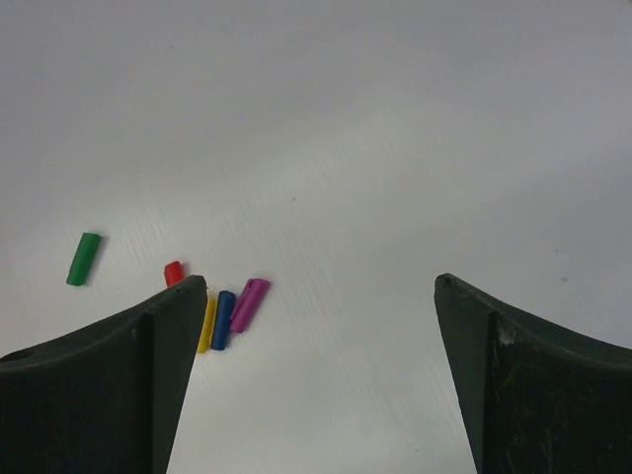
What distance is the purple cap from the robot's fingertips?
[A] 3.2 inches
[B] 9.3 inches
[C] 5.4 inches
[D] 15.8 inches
C

